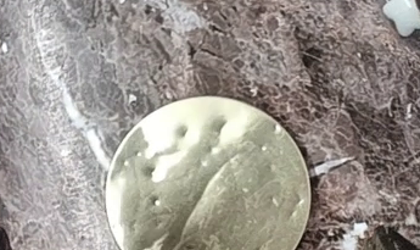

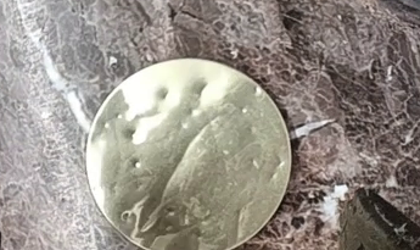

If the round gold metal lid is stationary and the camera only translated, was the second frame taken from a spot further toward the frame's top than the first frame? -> No
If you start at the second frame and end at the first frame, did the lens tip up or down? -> Up
